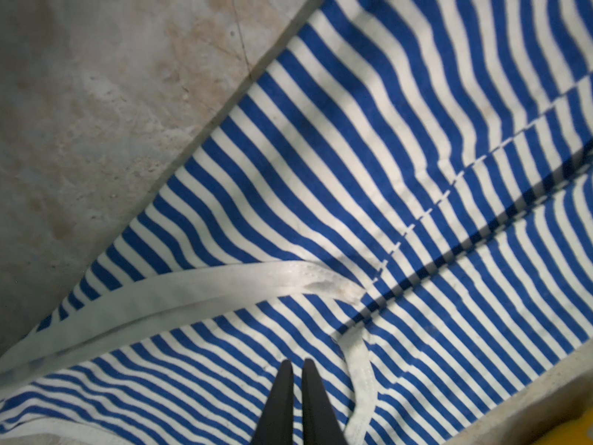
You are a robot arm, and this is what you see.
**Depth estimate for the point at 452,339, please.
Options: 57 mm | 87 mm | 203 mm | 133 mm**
133 mm

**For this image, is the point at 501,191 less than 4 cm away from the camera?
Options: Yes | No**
No

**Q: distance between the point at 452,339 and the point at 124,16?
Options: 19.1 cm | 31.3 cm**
19.1 cm

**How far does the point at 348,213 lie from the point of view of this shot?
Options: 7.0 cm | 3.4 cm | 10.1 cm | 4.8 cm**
10.1 cm

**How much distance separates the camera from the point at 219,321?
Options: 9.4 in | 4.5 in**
4.5 in

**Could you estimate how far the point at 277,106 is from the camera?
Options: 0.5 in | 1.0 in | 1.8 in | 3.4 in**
3.4 in

